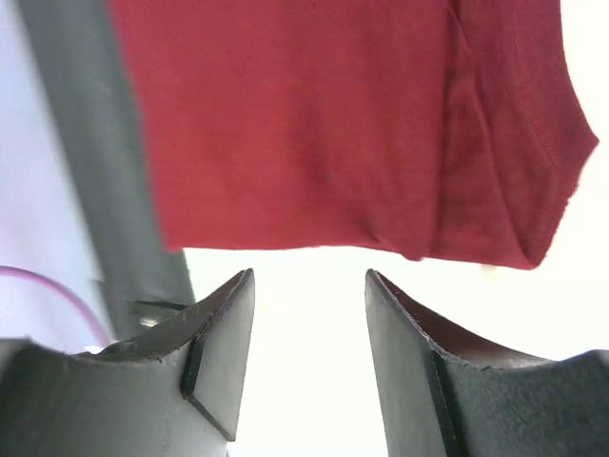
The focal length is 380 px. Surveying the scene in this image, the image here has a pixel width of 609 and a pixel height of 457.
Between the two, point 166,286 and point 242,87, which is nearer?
point 242,87

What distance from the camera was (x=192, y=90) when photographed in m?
0.19

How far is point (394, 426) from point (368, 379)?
6.87 inches

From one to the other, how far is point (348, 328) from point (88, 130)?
0.828ft

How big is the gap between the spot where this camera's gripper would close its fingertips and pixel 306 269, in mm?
104

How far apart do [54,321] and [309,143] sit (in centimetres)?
40.4

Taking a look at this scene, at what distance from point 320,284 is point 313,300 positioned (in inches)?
0.58

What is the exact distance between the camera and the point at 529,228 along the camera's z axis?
0.581 ft

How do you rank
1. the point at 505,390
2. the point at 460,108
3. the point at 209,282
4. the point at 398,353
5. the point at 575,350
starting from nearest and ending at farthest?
the point at 505,390
the point at 398,353
the point at 460,108
the point at 575,350
the point at 209,282

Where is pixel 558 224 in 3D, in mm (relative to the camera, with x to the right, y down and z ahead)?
(114, -5, 172)

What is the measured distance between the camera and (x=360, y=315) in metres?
0.25

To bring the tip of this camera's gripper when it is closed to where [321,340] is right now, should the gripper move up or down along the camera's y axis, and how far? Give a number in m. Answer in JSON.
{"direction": "down", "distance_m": 0.058}

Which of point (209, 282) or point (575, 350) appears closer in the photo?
point (575, 350)

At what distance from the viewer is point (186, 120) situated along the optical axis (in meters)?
0.20

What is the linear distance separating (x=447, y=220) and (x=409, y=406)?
0.12m

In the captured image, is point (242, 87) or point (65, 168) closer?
point (242, 87)

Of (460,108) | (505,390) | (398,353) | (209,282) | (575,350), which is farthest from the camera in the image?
(209,282)

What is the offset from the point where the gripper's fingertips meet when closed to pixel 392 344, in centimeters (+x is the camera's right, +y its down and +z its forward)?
(2.3, 1.1, -5.1)

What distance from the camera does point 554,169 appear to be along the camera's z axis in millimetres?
166

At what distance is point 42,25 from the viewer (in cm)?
27.6

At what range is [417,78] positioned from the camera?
0.17 m

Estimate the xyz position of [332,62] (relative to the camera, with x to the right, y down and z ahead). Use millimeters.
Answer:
(9, -79, 171)

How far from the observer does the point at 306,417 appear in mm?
303

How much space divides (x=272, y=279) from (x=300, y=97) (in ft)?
0.44

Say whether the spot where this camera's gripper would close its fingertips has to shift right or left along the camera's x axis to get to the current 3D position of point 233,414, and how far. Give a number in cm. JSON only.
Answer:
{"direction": "left", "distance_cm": 2.2}

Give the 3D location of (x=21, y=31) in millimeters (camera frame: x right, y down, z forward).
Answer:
(-225, -157, 287)

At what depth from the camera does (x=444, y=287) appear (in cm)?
21.6
